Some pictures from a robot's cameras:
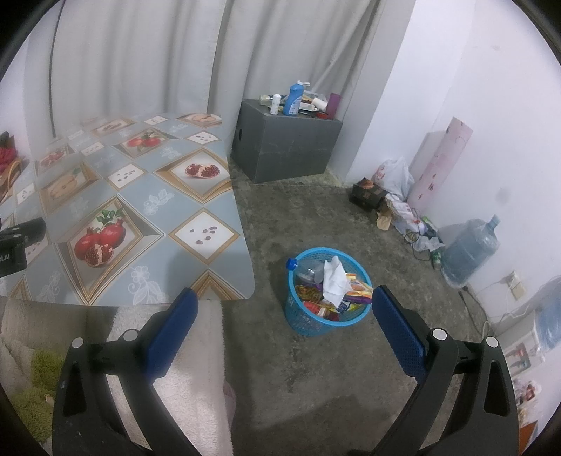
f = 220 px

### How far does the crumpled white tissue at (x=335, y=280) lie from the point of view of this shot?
Approx. 47.6 cm

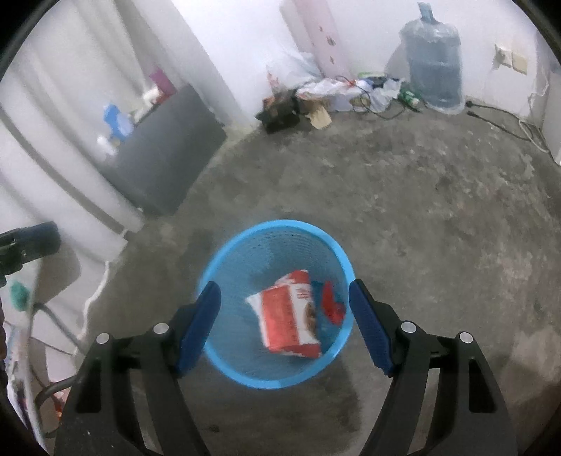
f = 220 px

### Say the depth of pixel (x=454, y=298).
Approx. 35.0 cm

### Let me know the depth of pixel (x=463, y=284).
Approx. 35.4 cm

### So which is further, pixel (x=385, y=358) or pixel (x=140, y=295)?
Pixel (x=140, y=295)

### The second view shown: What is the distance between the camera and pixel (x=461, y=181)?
Approx. 46.6 cm

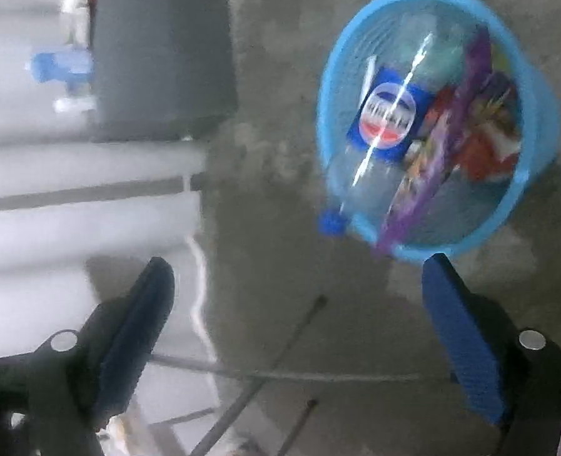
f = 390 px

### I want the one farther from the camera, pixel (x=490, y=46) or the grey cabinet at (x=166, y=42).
The grey cabinet at (x=166, y=42)

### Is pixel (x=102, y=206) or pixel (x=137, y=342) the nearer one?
Pixel (x=137, y=342)

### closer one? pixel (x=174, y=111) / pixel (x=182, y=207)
Pixel (x=174, y=111)

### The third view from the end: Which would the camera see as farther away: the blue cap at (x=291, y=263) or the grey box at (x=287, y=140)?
The grey box

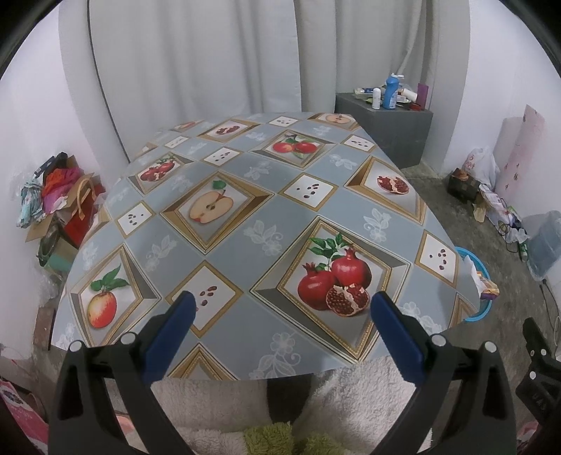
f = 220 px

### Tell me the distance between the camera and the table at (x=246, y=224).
Approx. 29.3 cm

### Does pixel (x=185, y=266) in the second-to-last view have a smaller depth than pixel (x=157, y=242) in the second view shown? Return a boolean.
False

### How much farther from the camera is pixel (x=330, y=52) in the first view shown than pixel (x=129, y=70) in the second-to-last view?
16.2 cm

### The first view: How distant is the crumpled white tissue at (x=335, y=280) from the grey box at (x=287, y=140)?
Approx. 84.4 cm

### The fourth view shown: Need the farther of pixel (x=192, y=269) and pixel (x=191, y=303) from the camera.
Pixel (x=192, y=269)

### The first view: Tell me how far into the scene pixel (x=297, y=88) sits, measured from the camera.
Approx. 87.1 cm

